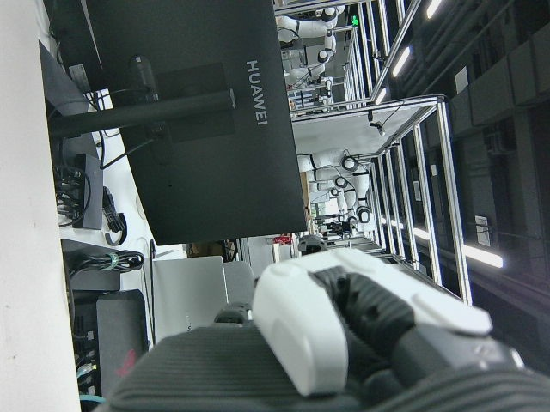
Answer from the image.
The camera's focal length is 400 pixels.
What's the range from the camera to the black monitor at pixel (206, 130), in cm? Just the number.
70.3
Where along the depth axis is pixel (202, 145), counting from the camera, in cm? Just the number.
71.4
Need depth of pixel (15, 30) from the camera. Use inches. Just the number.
20.8
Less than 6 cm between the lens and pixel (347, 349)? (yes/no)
no
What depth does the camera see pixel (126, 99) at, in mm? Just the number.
723
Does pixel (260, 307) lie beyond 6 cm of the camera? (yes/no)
yes
